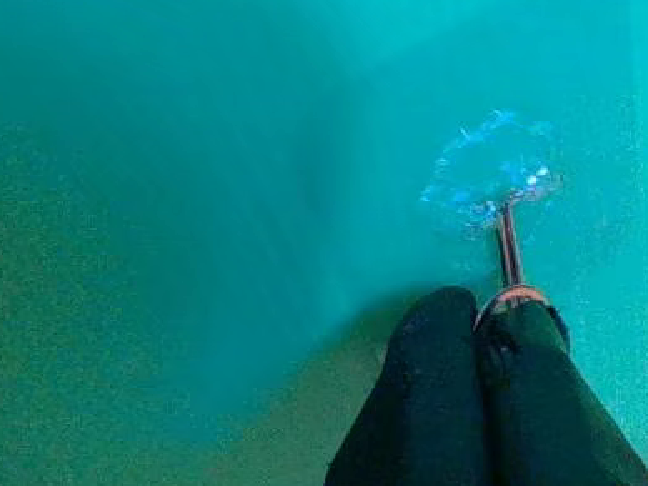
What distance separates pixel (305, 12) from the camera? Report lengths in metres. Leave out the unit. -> 0.073
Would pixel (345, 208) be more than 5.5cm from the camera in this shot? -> Yes
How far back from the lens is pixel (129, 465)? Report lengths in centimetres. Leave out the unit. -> 9.9
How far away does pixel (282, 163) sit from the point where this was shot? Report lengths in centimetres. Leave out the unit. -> 8.1
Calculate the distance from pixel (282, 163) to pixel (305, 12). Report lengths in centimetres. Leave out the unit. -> 1.7
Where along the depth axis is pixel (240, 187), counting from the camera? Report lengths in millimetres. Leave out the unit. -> 81
